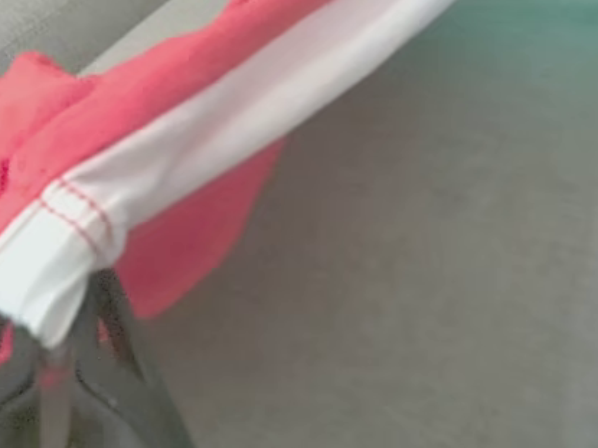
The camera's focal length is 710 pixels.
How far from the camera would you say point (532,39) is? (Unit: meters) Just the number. 0.329
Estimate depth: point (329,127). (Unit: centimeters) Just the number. 28.7
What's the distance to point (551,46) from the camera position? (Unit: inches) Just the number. 12.8
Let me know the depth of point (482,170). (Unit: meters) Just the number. 0.264
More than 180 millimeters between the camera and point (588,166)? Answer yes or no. Yes
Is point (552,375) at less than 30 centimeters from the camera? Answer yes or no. Yes
